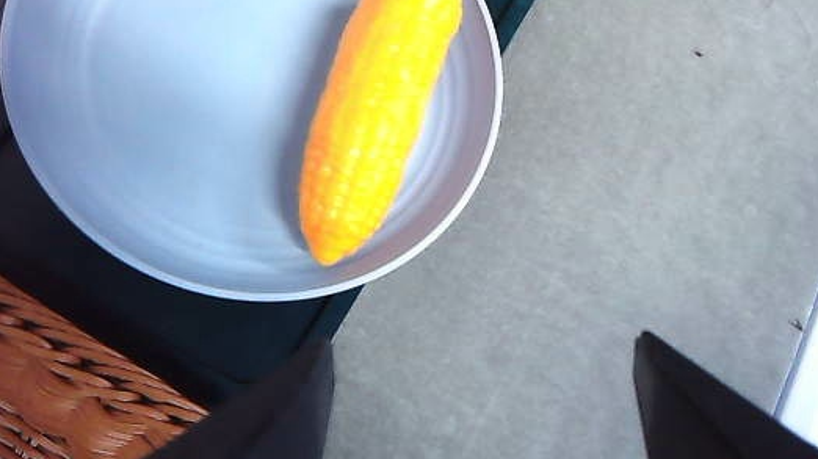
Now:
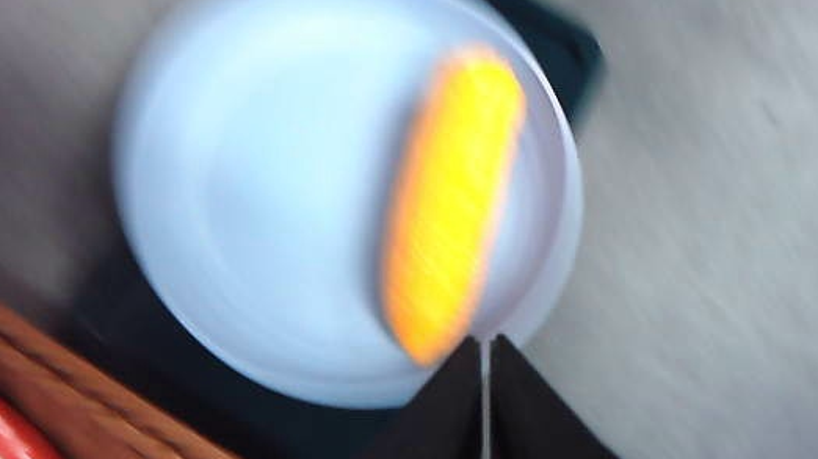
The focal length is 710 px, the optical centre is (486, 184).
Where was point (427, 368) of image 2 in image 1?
[333, 271]
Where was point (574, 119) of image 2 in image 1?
[501, 36]
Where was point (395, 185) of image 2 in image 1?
[313, 85]
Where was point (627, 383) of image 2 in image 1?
[530, 298]
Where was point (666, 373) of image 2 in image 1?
[569, 291]
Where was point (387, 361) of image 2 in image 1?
[290, 259]
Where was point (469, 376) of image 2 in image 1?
on the gripper
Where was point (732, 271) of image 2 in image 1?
[643, 200]
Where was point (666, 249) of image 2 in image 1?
[582, 173]
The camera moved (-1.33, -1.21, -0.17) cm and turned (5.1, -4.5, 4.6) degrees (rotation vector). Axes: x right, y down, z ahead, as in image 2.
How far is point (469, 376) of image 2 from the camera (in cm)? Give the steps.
Match in image 1: it moves with the camera, so can't triangulate
Depth by eye ≈ 10.4 cm
